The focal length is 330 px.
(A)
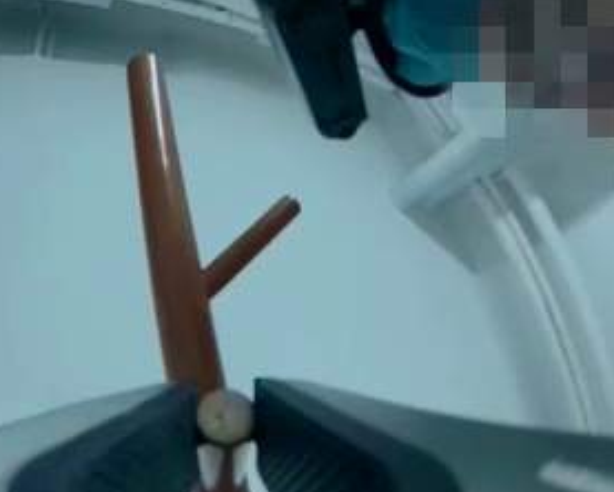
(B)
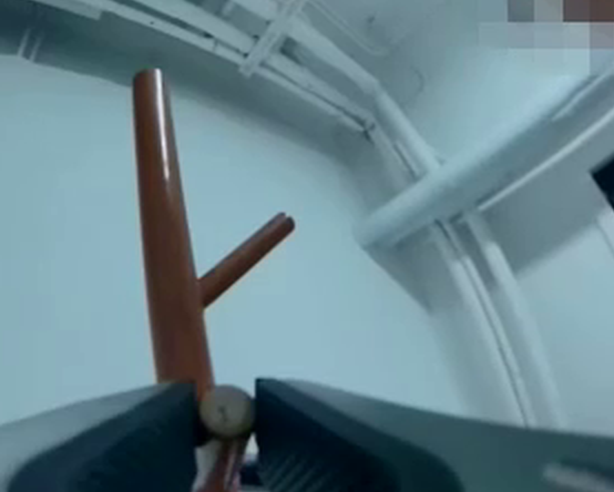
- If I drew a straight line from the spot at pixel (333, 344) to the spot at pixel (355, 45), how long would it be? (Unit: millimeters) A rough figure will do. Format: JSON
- {"estimate_mm": 1868}
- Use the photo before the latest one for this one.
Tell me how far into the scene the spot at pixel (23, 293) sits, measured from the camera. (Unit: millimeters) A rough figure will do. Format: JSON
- {"estimate_mm": 552}
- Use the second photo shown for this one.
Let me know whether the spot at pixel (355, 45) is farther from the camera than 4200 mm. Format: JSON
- {"estimate": false}
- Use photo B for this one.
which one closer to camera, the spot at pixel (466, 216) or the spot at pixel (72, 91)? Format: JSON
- {"estimate": "spot at pixel (72, 91)"}
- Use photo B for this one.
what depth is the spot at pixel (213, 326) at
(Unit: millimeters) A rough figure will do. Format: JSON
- {"estimate_mm": 928}
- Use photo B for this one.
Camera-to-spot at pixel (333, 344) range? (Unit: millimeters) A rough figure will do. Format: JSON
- {"estimate_mm": 1304}
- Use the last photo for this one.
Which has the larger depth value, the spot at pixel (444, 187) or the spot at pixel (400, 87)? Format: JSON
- {"estimate": "spot at pixel (400, 87)"}
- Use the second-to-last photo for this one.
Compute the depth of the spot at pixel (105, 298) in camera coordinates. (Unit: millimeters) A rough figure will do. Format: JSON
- {"estimate_mm": 676}
